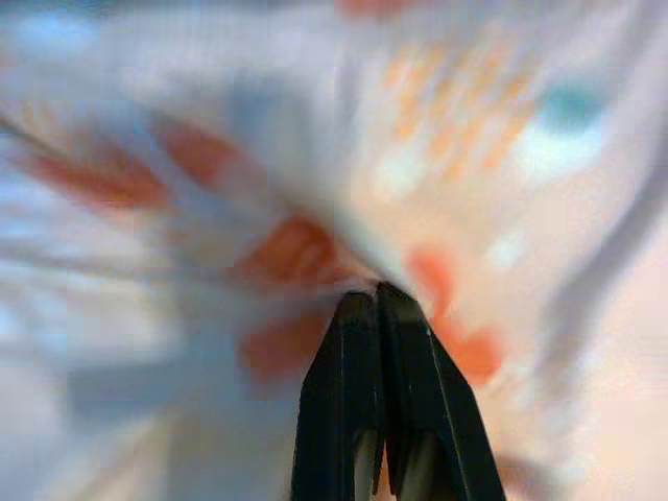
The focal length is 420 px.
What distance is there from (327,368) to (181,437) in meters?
0.05

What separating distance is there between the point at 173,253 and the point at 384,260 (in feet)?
0.18

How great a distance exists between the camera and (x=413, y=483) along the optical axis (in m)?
0.07

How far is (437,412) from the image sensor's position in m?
0.07

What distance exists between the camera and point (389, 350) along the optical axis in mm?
80

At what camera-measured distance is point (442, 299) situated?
0.10 metres

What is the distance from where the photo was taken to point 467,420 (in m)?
0.07

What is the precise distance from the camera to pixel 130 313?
11.0cm

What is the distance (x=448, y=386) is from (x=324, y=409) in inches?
0.84

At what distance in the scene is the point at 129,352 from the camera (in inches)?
4.23

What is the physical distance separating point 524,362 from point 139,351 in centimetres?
9.5

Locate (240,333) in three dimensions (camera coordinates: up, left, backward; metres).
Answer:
(-0.022, 0.023, -0.106)

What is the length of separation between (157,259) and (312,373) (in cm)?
6.0

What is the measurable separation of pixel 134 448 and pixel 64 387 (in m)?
0.02

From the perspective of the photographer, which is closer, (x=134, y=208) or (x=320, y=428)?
(x=320, y=428)

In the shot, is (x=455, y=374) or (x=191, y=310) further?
(x=191, y=310)

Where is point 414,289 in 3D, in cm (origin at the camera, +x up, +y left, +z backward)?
(-1.0, -1.9, -9.9)

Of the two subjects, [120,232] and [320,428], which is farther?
[120,232]

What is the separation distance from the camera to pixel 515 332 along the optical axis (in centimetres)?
10.2

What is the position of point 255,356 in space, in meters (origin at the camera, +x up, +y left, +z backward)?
(-0.027, 0.019, -0.103)

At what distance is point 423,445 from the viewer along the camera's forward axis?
66 mm
